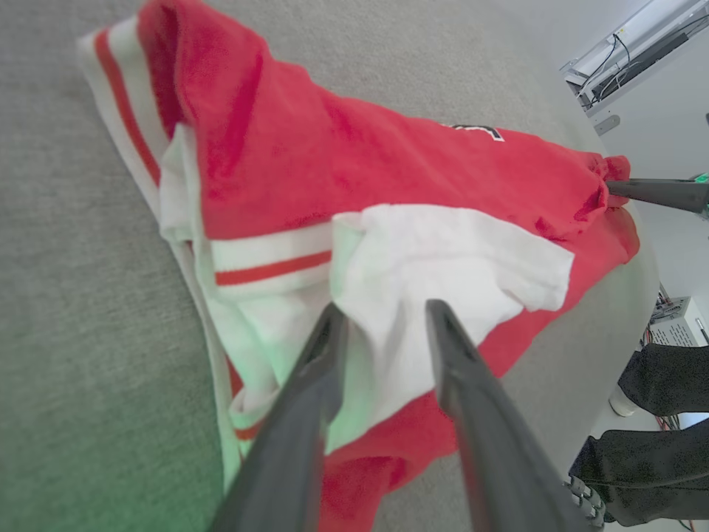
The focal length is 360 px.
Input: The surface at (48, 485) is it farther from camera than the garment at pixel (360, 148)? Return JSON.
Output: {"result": false}
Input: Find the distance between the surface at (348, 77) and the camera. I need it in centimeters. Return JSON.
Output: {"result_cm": 21.6}
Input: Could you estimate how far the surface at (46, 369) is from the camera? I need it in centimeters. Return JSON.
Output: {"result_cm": 9.9}
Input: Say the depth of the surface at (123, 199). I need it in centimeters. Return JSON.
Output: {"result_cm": 12.3}
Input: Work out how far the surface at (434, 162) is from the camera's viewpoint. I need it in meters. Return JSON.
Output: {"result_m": 0.204}
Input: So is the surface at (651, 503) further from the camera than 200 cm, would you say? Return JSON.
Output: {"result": false}
